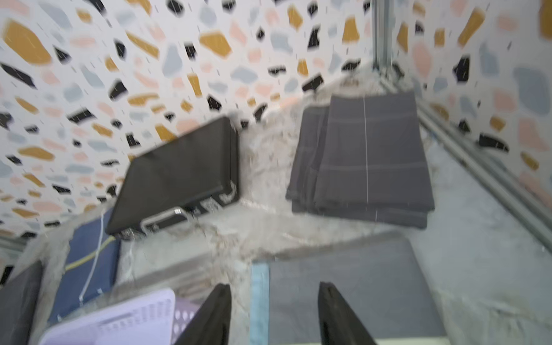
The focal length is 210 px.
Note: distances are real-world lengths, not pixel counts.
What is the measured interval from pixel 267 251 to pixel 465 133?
38.7cm

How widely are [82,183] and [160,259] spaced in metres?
0.365

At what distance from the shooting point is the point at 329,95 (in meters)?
0.495

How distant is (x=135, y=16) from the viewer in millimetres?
368

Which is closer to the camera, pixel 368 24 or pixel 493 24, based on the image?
pixel 493 24

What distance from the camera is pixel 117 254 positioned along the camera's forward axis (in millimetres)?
474

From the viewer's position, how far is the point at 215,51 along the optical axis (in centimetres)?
43.2

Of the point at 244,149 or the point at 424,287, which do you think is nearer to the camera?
the point at 424,287

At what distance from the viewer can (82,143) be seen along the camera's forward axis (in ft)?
1.659

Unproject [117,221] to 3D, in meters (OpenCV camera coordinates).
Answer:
(-0.332, 0.096, 0.439)

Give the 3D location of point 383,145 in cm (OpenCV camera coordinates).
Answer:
(18.4, -4.4, 36.1)

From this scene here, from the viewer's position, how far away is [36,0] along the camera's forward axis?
32.9 cm

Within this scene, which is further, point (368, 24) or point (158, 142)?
point (158, 142)

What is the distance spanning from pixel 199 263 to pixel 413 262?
34.2cm

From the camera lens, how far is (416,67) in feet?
1.393

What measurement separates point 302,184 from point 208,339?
32.8 centimetres

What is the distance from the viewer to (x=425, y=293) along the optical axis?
0.812 feet

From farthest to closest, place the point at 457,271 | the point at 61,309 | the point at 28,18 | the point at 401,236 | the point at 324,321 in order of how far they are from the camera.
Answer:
the point at 61,309
the point at 28,18
the point at 401,236
the point at 457,271
the point at 324,321

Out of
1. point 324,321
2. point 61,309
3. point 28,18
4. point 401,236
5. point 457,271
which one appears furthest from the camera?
point 61,309

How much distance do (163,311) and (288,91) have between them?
0.486 metres

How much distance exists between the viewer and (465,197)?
28.6 cm

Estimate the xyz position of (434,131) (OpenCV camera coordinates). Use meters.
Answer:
(0.276, -0.066, 0.366)

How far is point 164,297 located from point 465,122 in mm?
535
